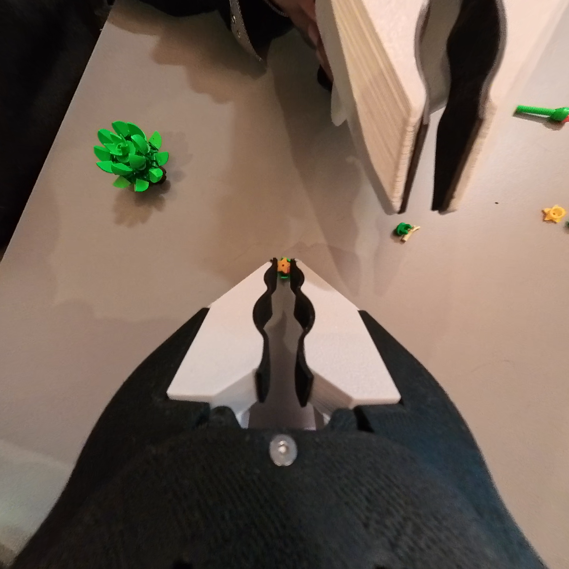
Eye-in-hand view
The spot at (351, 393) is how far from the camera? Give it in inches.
2.5 inches
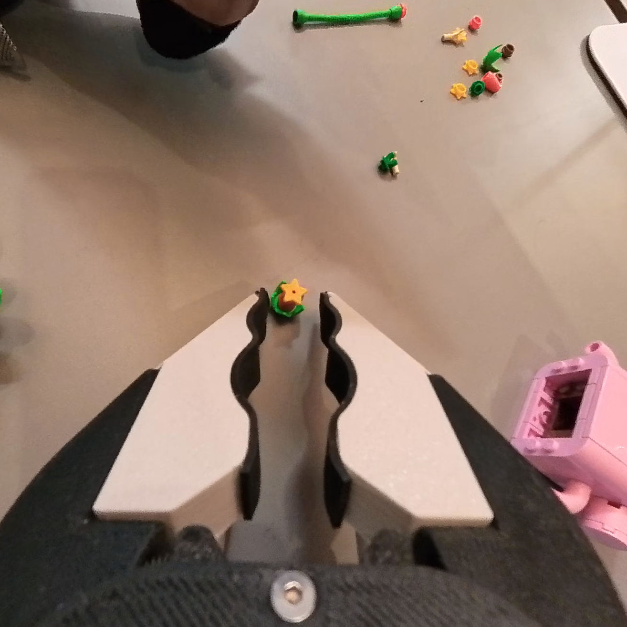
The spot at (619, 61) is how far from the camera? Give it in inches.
11.5 inches
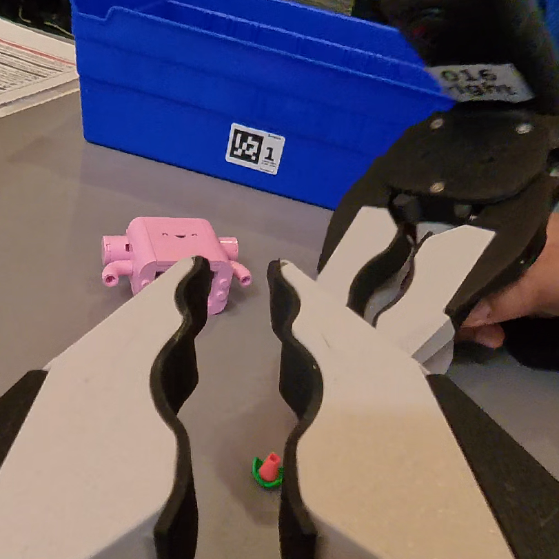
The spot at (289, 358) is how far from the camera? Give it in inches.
4.2 inches
